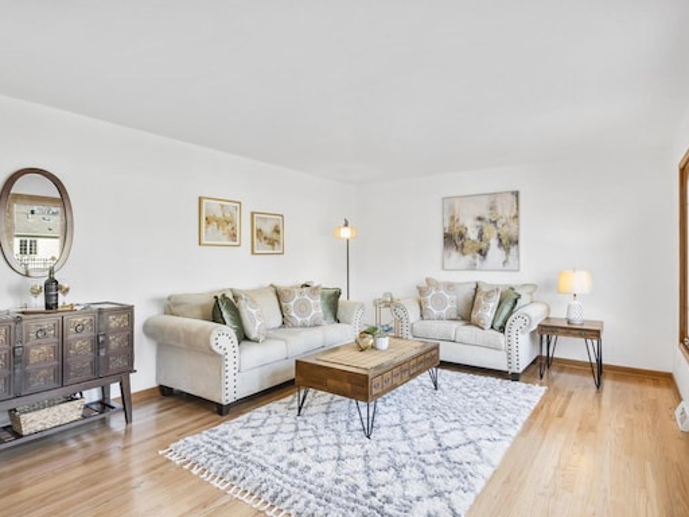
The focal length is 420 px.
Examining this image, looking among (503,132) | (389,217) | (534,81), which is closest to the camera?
(534,81)

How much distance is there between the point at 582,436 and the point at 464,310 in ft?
7.26

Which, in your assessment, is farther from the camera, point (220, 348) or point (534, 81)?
point (220, 348)

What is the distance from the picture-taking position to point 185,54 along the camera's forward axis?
7.79 feet

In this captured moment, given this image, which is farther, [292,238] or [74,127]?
[292,238]

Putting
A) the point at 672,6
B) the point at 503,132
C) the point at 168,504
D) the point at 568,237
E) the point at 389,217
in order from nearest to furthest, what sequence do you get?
the point at 672,6, the point at 168,504, the point at 503,132, the point at 568,237, the point at 389,217

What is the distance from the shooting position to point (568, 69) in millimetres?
2470

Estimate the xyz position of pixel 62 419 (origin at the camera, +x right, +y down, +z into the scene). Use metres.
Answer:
(-1.95, 1.11, 2.98)

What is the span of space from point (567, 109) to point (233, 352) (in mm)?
3252

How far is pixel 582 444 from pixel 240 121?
3.54 m

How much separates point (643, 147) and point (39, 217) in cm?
560

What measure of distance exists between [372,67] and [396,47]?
0.27 metres

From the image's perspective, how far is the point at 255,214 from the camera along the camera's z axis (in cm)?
493

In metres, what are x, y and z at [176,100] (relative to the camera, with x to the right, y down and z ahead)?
(-1.22, -1.15, 3.07)

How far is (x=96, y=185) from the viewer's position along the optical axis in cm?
356

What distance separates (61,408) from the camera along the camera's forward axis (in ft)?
9.74

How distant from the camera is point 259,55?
2.38 meters

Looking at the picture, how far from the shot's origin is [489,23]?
199cm

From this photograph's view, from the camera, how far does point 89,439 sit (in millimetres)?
3036

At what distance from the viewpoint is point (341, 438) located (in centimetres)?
288

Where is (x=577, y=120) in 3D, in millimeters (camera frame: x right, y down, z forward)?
(1959, -1157, 3422)

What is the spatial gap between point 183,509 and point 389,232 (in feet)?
15.4

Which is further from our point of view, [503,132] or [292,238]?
[292,238]
